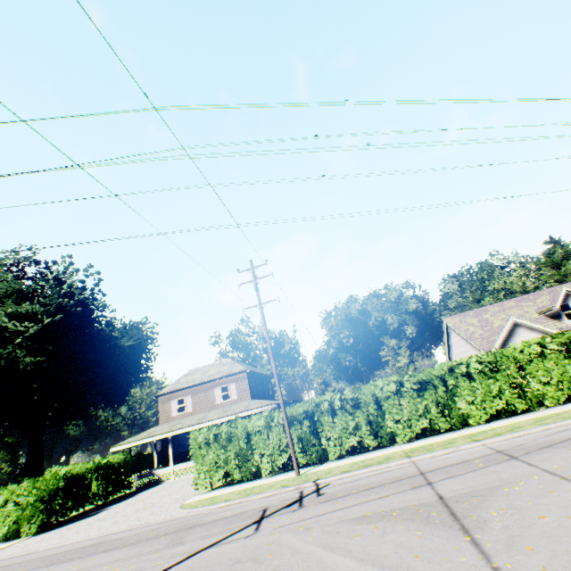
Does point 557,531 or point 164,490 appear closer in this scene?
point 557,531

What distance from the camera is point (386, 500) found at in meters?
7.98

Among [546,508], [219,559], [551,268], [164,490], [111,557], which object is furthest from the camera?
[551,268]

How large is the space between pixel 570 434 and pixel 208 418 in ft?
82.0

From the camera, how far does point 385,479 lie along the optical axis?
989 cm

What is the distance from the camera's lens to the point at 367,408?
15.2m

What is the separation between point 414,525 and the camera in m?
6.19

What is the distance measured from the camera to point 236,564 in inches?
260

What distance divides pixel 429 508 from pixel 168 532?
9308 mm

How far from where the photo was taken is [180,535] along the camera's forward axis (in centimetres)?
972

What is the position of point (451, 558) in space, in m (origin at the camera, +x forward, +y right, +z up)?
(4.78, 2.77, -4.58)

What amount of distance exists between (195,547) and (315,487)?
4.80 metres

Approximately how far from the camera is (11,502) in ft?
56.0

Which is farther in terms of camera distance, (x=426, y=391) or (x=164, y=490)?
(x=164, y=490)

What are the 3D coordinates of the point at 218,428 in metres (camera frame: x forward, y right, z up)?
(16.98, -4.01, -8.52)

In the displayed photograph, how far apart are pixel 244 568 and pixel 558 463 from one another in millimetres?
8253

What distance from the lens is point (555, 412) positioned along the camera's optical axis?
12.4 m

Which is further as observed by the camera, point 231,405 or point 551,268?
point 551,268

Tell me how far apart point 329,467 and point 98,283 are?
49.3 m

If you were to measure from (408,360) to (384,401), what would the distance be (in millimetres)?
23905

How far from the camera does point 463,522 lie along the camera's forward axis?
19.1 feet

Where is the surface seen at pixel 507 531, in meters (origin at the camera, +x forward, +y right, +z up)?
(5.12, 3.98, -4.41)

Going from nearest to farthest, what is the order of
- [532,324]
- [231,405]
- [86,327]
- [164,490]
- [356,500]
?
[356,500] < [164,490] < [532,324] < [231,405] < [86,327]
